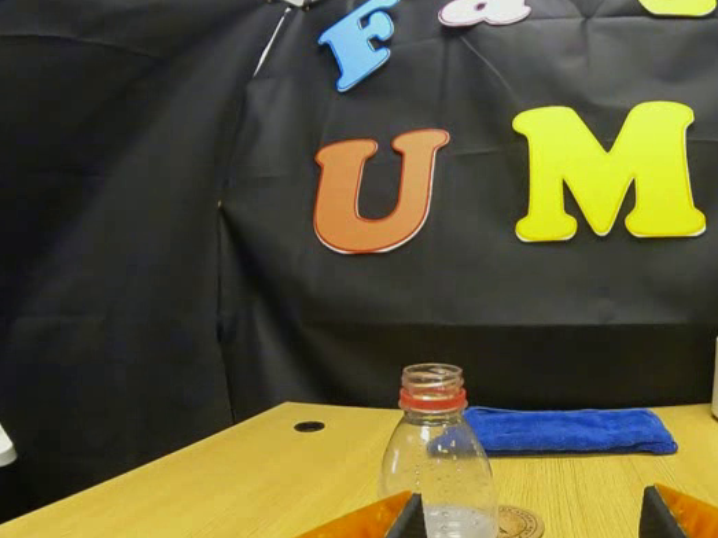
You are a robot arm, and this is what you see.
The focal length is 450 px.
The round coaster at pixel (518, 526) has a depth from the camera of 300 millimetres.
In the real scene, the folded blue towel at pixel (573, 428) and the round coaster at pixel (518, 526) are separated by 243 millimetres, point to point.
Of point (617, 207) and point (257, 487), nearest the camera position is point (257, 487).
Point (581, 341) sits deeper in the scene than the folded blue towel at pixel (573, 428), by 121 millimetres.
